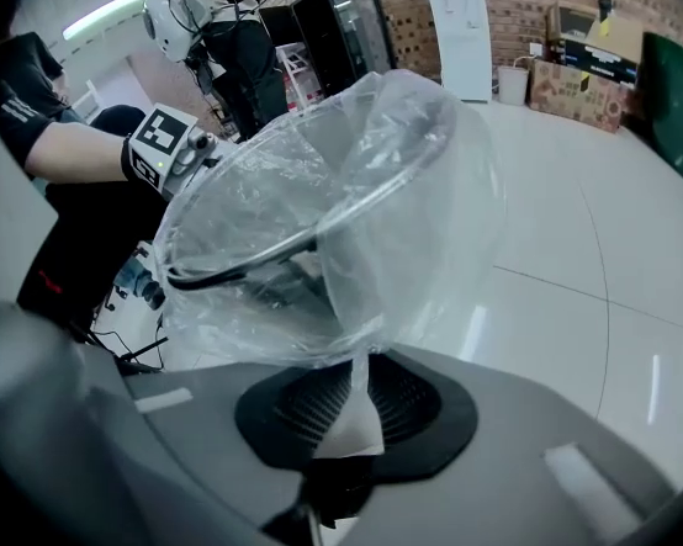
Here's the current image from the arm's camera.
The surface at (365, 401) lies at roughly 11.3 in from the camera.
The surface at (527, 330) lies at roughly 8.8 in from the camera.
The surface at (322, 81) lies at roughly 44.4 in from the camera.
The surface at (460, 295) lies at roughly 11.9 in from the camera.
